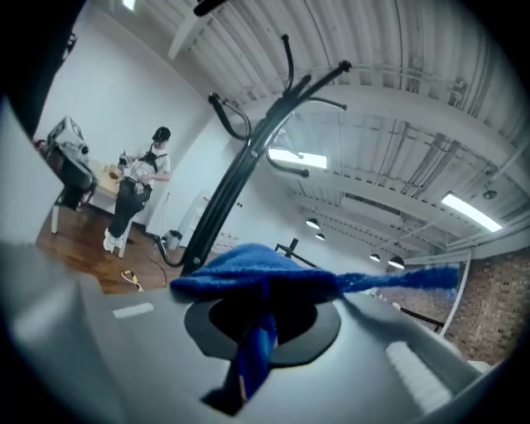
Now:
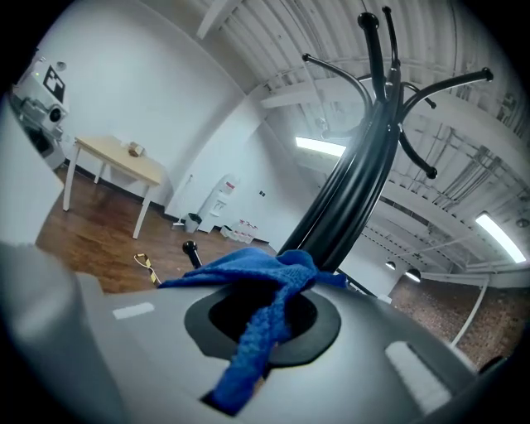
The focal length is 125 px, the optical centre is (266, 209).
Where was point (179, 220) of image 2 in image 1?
[160, 238]
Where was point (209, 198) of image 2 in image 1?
[187, 214]
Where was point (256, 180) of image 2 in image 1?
hidden
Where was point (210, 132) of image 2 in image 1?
[184, 150]
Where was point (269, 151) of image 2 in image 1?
hidden
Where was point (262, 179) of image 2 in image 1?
hidden
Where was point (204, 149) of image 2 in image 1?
[179, 167]
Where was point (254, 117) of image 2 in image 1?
[225, 132]
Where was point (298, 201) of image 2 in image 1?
[277, 209]
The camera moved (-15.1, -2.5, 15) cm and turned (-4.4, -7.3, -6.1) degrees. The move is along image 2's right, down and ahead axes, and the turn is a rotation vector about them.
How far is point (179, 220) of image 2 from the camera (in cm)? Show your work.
Match in image 1: (160, 238)
Lens distortion: too large to triangulate
Estimated depth ≈ 197.3 cm
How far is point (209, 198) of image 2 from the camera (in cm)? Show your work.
Match in image 1: (187, 214)
Lens distortion: too large to triangulate
Estimated depth ≈ 232.6 cm
